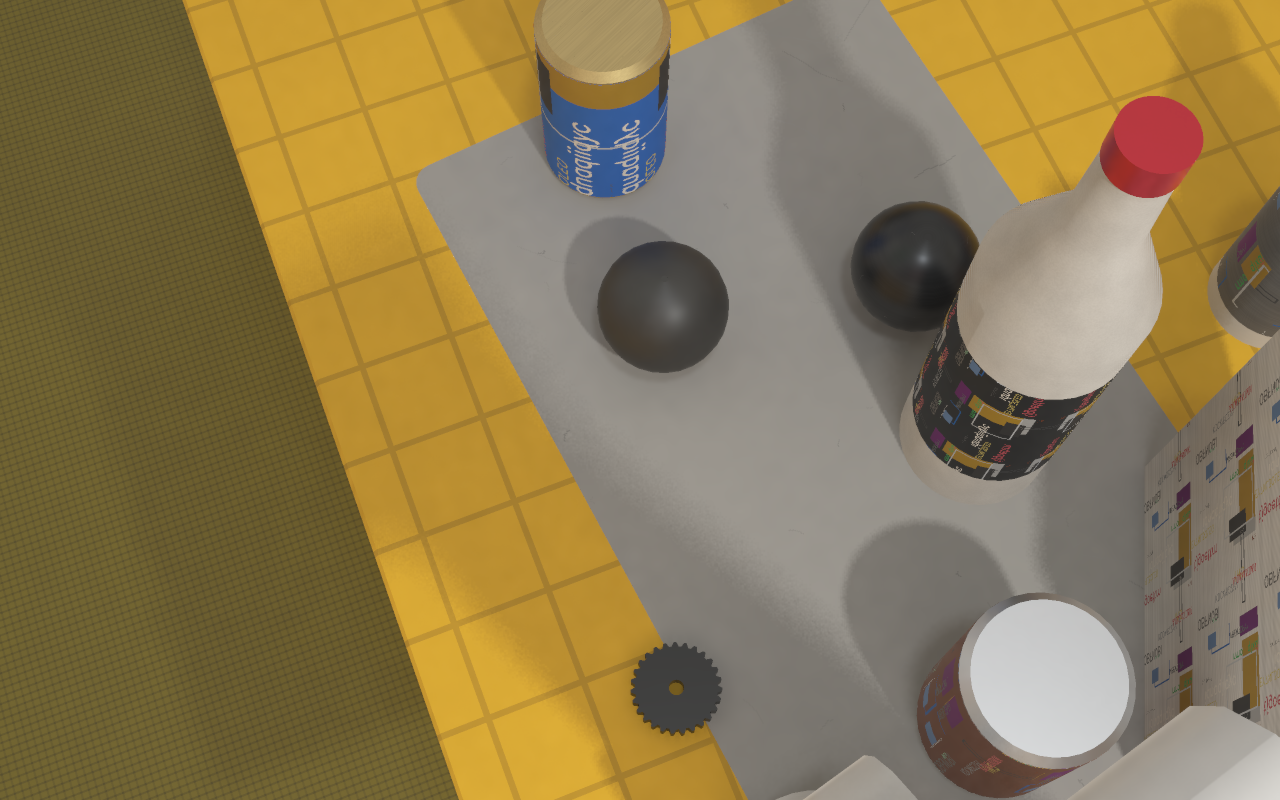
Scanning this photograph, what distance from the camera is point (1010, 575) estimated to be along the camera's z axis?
78.5 centimetres

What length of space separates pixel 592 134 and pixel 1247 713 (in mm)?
404

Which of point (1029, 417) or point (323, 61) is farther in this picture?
point (323, 61)

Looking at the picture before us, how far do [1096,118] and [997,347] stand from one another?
297 mm

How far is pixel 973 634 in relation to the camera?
665 millimetres

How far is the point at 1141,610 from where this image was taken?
0.779 m

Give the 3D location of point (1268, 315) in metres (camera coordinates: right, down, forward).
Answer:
(0.318, -0.043, 0.798)

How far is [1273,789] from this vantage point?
0.303 metres

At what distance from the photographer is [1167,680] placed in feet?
2.399

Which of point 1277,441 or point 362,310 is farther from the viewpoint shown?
point 362,310

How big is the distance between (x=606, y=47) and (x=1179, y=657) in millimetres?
387

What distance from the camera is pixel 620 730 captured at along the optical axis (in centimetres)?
75.6

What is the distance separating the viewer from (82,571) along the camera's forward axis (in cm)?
175.3

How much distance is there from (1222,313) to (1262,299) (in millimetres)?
38

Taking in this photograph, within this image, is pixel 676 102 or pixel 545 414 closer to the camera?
pixel 545 414

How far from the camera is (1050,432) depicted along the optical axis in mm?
699

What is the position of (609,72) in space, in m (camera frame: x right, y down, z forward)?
(-0.014, -0.154, 0.744)

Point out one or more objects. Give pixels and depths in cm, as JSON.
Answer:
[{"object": "bottle", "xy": [1048, 314], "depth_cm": 60.9}, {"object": "can", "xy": [1026, 696], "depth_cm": 65.3}]
